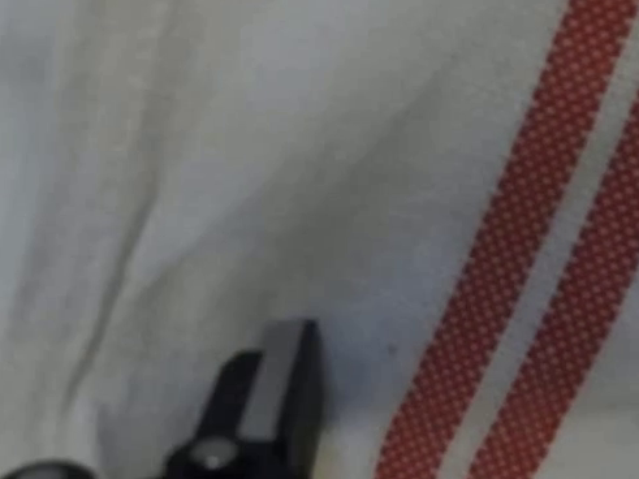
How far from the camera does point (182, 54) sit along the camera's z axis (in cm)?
15.0

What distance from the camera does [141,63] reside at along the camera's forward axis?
0.494 ft

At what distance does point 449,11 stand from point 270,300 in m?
0.05

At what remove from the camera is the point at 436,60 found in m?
0.15

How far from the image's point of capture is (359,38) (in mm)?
145

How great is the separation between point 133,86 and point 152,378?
0.155 ft

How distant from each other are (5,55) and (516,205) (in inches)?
3.29

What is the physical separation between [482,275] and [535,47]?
0.122ft

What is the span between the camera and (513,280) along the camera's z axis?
0.506 feet

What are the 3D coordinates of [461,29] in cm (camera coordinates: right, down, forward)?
(2.2, -3.2, 14.5)

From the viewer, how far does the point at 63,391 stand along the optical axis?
0.16m

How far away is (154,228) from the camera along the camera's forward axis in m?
0.15

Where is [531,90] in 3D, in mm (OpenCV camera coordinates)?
(33, -23, 147)

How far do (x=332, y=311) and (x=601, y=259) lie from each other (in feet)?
0.15

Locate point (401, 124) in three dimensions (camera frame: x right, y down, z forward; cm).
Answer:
(1.3, -1.8, 14.9)

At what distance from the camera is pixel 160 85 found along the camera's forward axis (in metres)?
0.15

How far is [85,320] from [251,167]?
3.8 cm

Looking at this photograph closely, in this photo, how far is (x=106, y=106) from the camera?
0.15m
